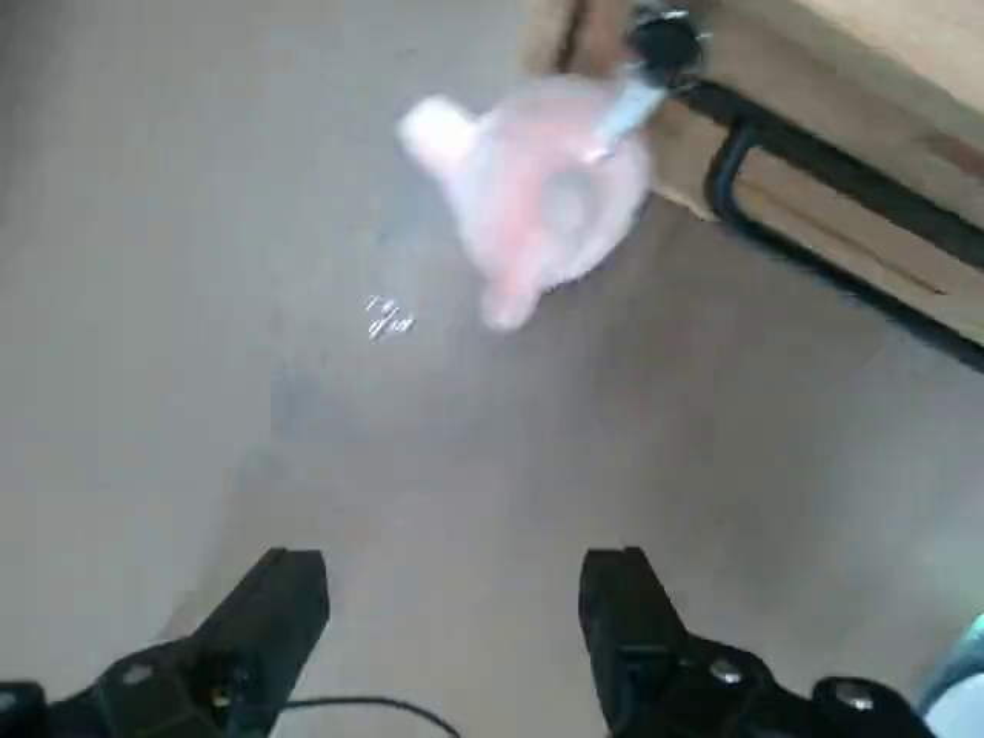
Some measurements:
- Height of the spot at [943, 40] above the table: 12.9in.
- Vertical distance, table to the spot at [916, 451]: 0.0in.
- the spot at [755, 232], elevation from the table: 10.0in.
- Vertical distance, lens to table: 18.0in.
